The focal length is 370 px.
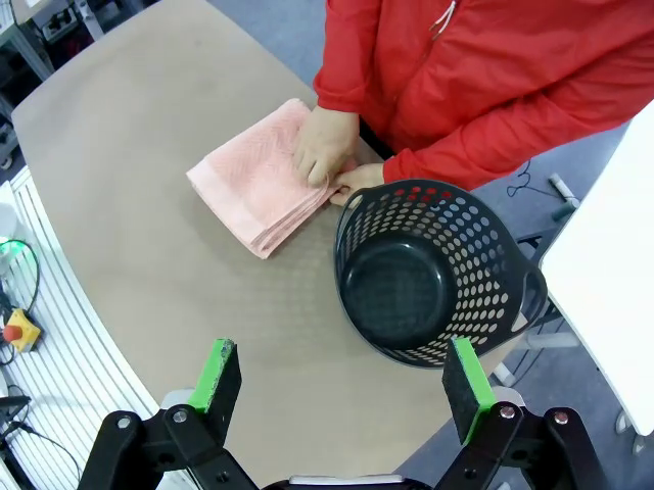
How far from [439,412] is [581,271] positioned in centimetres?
43.9

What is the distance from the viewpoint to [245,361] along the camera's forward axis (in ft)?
1.909

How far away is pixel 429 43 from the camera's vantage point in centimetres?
45.7

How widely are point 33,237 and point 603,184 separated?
57.37 inches

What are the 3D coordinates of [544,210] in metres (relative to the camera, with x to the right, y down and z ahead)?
(1.151, -0.214, 1.731)

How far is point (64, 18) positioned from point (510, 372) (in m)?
3.066

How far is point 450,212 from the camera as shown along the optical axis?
52.4cm

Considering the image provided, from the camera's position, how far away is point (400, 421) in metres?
0.574

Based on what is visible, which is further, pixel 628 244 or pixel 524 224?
pixel 524 224

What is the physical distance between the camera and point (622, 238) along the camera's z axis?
69.9 centimetres

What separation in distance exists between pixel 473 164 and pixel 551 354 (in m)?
1.486

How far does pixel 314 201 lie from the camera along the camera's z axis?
61.6cm

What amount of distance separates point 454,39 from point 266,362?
1.840 ft

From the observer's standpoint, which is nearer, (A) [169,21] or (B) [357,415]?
(B) [357,415]

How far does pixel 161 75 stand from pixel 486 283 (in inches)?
30.78

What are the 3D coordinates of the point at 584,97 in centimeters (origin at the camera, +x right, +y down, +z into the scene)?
(31.7, -19.0, 35.1)

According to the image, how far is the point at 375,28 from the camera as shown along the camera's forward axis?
49.9 centimetres

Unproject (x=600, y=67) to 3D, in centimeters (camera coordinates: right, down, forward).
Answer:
(31.6, -21.3, 30.6)

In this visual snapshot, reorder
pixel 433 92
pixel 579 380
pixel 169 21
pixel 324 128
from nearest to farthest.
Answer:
pixel 433 92, pixel 324 128, pixel 169 21, pixel 579 380

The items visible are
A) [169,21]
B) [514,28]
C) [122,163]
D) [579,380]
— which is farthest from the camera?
[579,380]

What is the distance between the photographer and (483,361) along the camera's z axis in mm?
608

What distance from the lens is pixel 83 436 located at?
2.089ft

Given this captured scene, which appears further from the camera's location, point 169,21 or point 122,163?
point 169,21
